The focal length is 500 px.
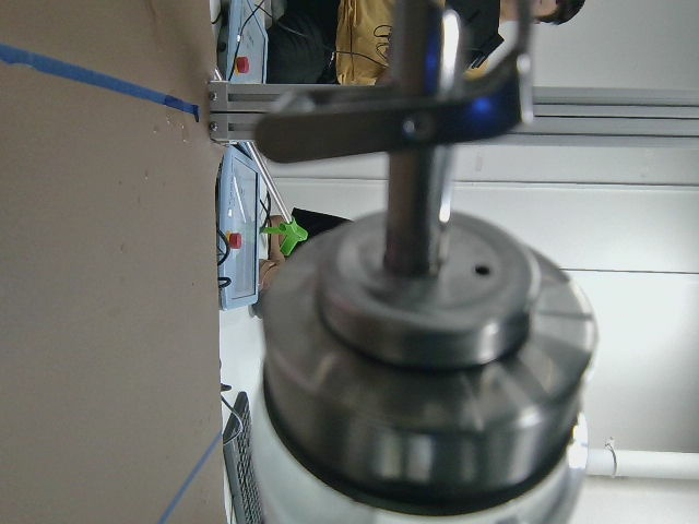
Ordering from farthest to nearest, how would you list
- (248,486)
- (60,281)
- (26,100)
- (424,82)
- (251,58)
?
(248,486), (251,58), (60,281), (26,100), (424,82)

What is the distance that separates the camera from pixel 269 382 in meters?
0.15

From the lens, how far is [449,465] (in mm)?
125

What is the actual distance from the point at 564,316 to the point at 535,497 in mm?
57

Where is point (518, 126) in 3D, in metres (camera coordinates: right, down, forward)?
(0.042, -0.034, 0.127)

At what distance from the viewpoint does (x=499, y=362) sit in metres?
0.13

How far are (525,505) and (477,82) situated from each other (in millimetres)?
121

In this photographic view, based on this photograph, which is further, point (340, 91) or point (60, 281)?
point (60, 281)

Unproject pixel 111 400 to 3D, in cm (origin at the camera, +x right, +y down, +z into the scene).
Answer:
(-18.6, 10.9, 39.4)

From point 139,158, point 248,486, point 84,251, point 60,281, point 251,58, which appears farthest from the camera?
point 248,486

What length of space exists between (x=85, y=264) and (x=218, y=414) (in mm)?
362

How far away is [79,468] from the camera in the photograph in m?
0.35

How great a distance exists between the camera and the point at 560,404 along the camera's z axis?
0.13m

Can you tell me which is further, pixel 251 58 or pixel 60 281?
pixel 251 58

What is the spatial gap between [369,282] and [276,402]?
0.04 metres

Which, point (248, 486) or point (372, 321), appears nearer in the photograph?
point (372, 321)

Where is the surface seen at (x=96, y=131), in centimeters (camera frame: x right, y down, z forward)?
(-18.3, -9.3, 36.3)

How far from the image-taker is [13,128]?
28.2cm

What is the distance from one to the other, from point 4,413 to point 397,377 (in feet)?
0.86

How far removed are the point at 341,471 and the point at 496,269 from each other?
0.07 meters

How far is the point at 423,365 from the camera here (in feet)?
0.42

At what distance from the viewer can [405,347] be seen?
5.03 inches

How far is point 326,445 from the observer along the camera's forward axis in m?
0.14
